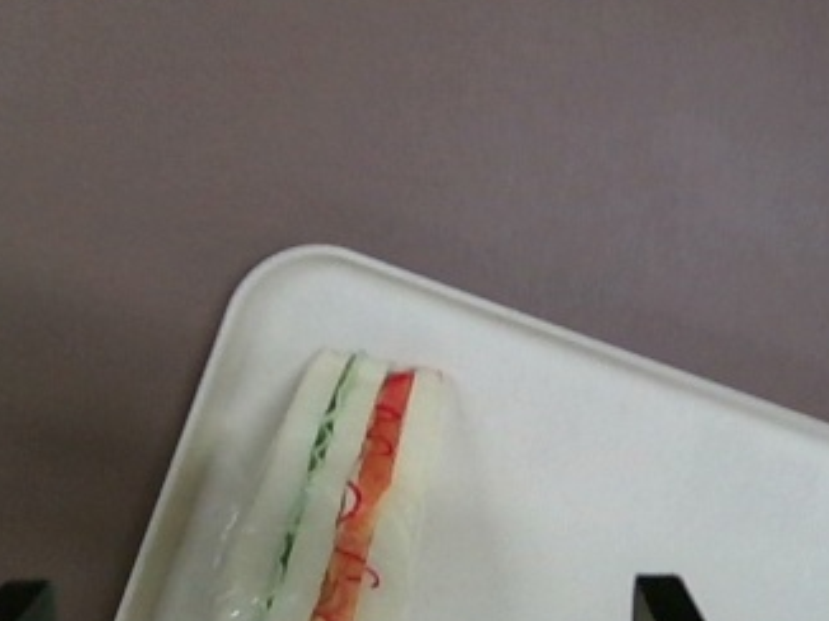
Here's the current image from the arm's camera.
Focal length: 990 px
How deep is the cream tray at (x=751, y=528) relative to the fingertips, in the gripper's pointing direction?
The cream tray at (x=751, y=528) is 0.197 metres ahead.

Would moving the gripper 0.27 metres in its pointing direction leave it still before the sandwich at (x=316, y=573)? (Y/N)
N

